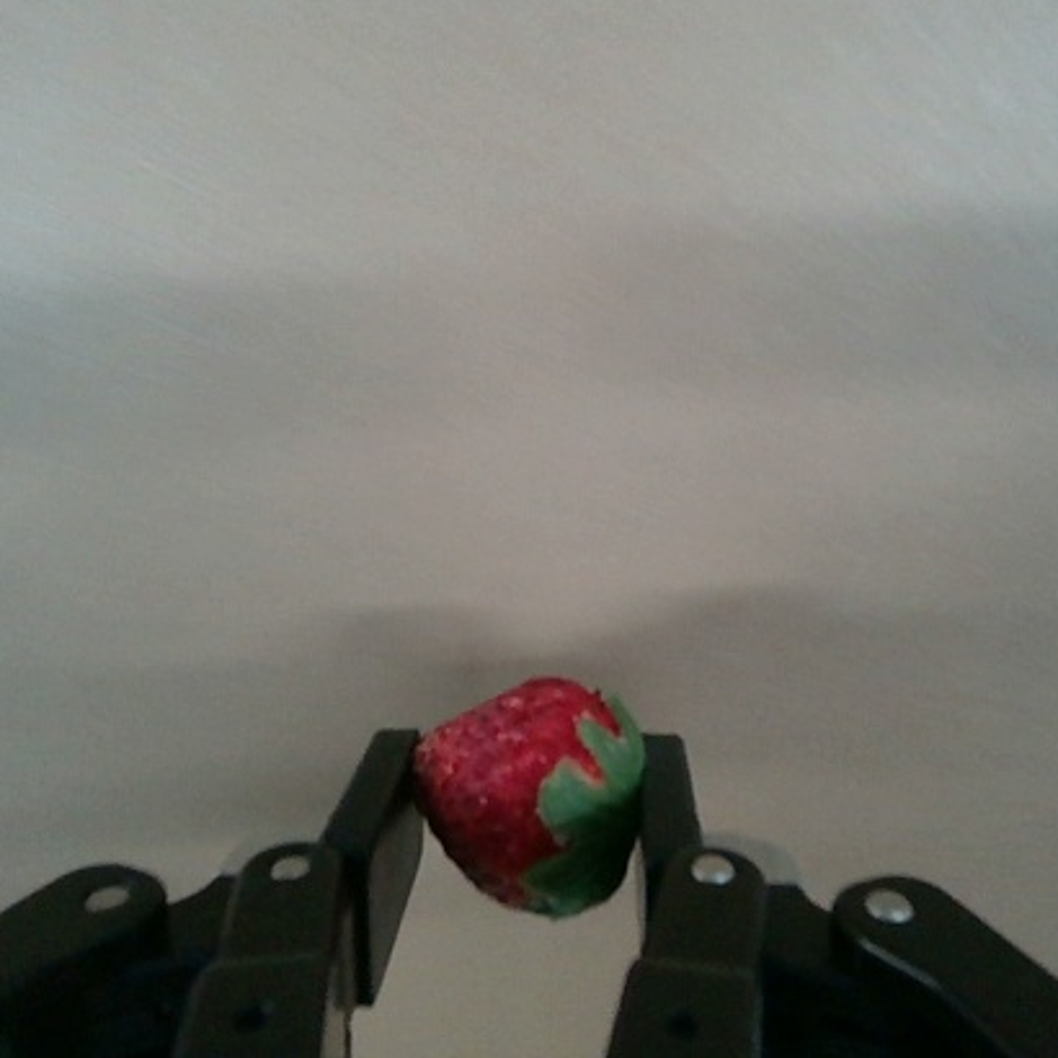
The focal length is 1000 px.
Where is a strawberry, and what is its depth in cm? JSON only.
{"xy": [525, 790], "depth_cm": 13.3}
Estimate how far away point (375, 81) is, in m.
0.174
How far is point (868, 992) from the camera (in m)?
0.103
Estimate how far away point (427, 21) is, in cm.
17.2
